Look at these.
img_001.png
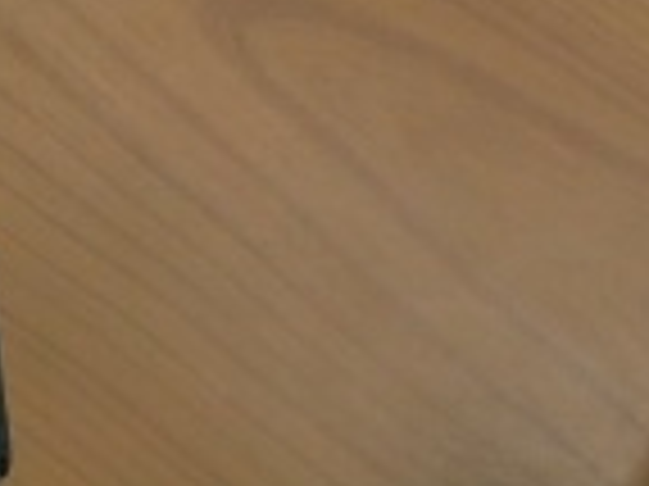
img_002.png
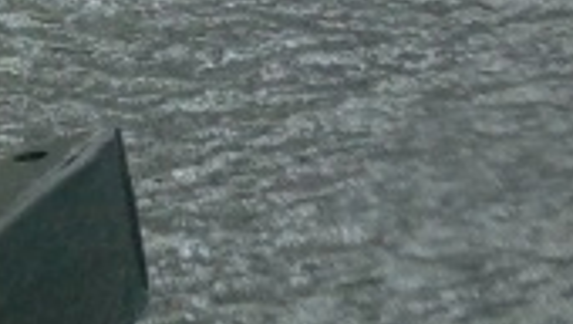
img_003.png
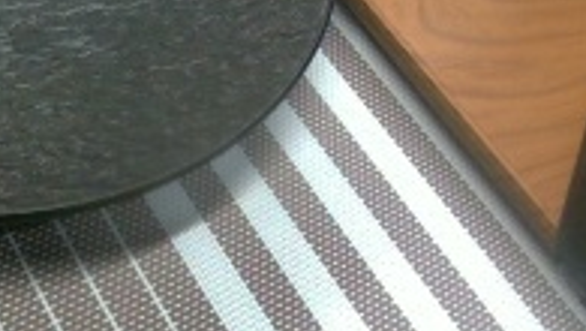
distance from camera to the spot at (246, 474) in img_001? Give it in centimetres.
As far as I can tell, the spot at (246, 474) in img_001 is 15.9 cm from the camera.
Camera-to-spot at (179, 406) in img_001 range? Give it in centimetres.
The camera is separated from the spot at (179, 406) in img_001 by 16.3 cm.
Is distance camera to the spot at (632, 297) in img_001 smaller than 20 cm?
Yes.
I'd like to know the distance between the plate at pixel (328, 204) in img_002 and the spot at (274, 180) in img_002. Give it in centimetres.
Taking depth into account, the plate at pixel (328, 204) in img_002 and the spot at (274, 180) in img_002 are 1.2 cm apart.
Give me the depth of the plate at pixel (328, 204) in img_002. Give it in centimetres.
The plate at pixel (328, 204) in img_002 is at a depth of 15.1 cm.
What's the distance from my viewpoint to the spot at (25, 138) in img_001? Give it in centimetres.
The distance from the camera to the spot at (25, 138) in img_001 is 17.9 cm.
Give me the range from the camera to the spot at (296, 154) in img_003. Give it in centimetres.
Along the camera's viewing axis, the spot at (296, 154) in img_003 is 20.1 cm out.
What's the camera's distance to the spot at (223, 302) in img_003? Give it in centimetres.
The range from the camera to the spot at (223, 302) in img_003 is 17.2 cm.
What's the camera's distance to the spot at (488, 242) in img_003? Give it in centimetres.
Looking through the camera, the spot at (488, 242) in img_003 is about 20.4 cm away.
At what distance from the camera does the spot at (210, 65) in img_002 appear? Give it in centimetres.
The spot at (210, 65) in img_002 sits 16.6 cm from the camera.
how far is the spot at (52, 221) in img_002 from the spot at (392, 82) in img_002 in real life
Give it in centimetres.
Straight-line distance, the spot at (392, 82) in img_002 to the spot at (52, 221) in img_002: 10.1 cm.
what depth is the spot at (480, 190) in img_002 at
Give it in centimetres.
From where the picture was taken, the spot at (480, 190) in img_002 is about 15.1 cm away.
